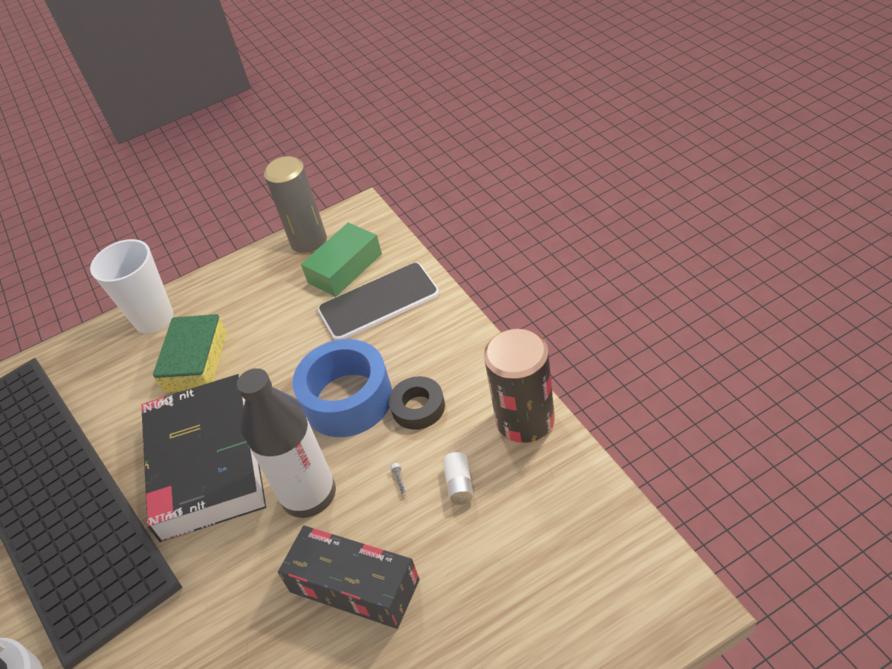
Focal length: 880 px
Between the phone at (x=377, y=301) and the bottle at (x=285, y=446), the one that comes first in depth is the bottle.
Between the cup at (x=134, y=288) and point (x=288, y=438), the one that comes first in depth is point (x=288, y=438).
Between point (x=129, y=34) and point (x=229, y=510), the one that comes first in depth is point (x=229, y=510).
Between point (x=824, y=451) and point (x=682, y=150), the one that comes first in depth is point (x=824, y=451).
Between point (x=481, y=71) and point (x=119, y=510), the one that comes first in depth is point (x=119, y=510).
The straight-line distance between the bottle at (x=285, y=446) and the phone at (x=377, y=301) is 330 mm.
